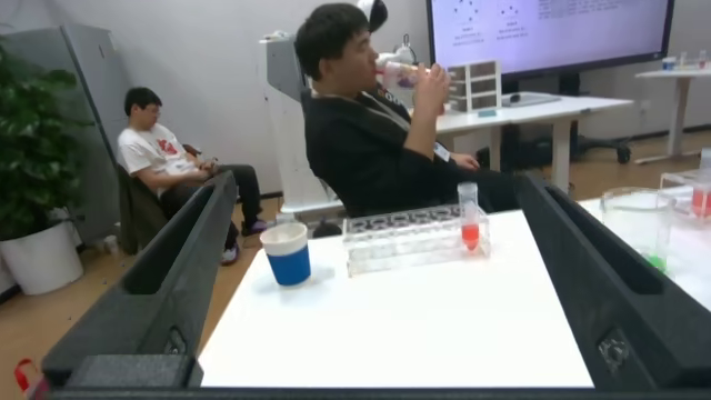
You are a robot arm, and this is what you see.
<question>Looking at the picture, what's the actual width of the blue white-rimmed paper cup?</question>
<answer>Approx. 0.065 metres</answer>
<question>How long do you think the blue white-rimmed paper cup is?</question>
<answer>Approx. 0.104 metres</answer>
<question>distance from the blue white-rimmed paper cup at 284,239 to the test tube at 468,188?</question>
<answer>Approx. 0.311 metres</answer>
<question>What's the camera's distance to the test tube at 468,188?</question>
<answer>Approx. 0.569 metres</answer>
